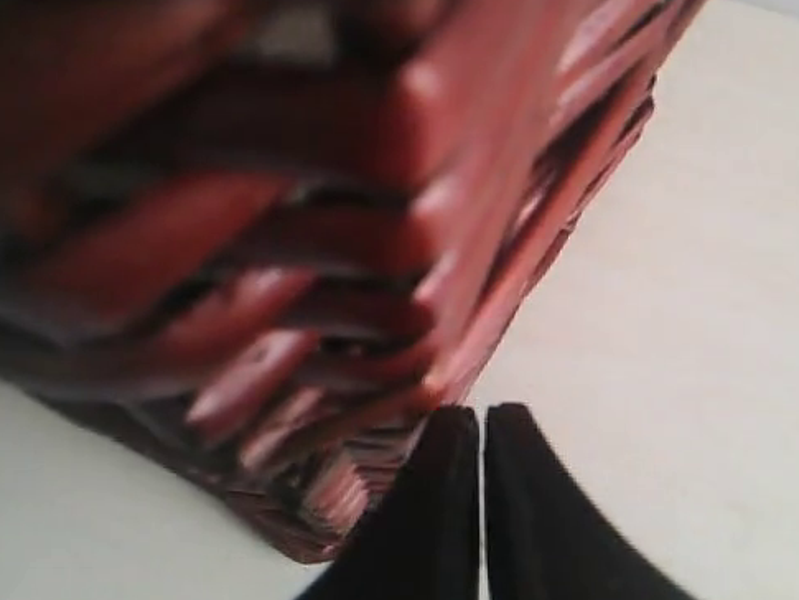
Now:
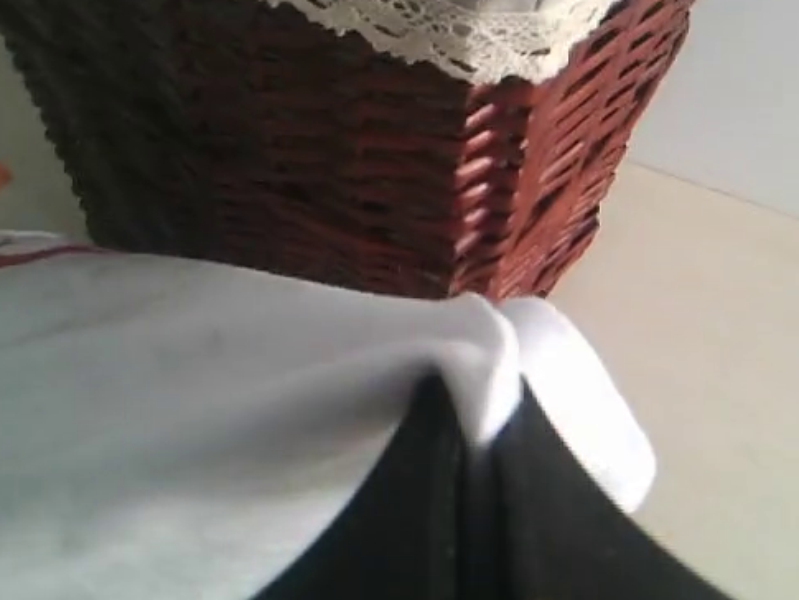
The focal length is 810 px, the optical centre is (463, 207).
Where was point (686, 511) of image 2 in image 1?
out of view
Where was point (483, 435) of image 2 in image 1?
moved
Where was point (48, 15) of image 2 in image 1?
out of view
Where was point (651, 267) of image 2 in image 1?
[747, 101]
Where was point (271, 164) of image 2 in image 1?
out of view
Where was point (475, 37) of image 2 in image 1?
out of view
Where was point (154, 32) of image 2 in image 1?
out of view
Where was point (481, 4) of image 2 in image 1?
out of view
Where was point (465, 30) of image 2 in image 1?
out of view
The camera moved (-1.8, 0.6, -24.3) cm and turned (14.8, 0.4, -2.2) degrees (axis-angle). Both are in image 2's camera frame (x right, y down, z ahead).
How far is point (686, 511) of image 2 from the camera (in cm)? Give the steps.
In image 1: out of view, so can't triangulate
Estimated depth: about 47.3 cm
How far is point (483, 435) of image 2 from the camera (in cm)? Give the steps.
In image 1: it moved, so can't triangulate
Estimated depth: about 9.8 cm
